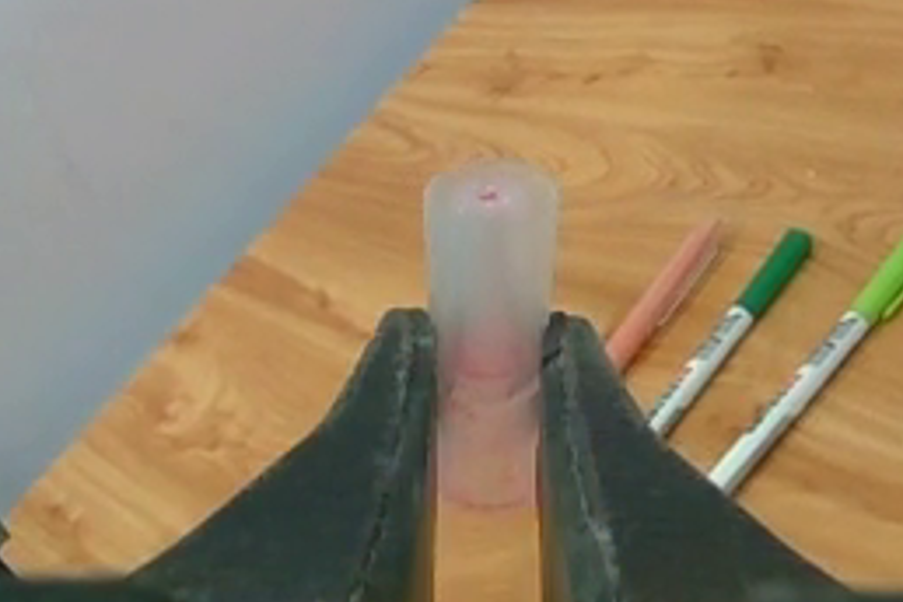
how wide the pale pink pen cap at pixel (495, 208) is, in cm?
1.1 centimeters
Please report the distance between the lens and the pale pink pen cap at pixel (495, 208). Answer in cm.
13.4 centimeters
